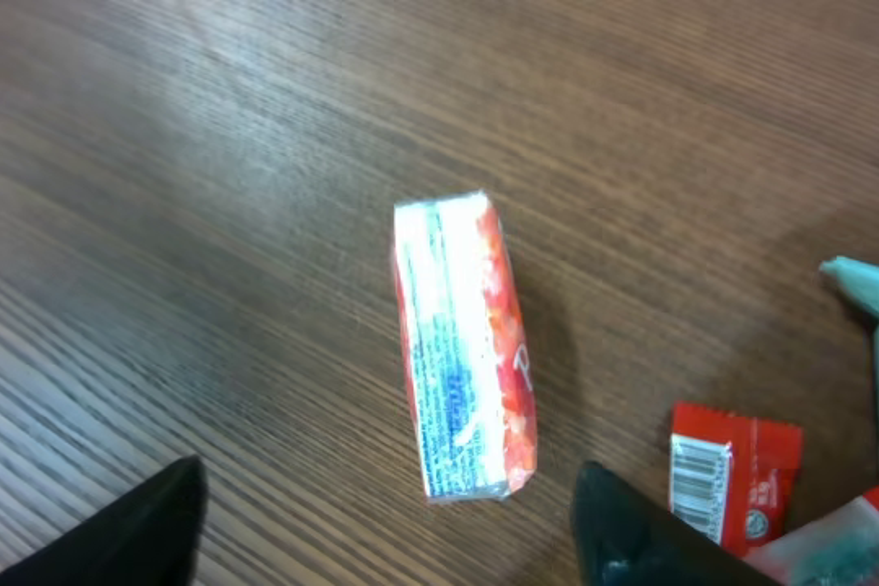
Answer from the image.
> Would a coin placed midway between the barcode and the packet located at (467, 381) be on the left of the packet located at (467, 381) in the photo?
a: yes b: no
b
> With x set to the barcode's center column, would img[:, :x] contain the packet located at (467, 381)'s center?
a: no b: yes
b
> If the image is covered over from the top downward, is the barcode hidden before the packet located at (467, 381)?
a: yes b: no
b
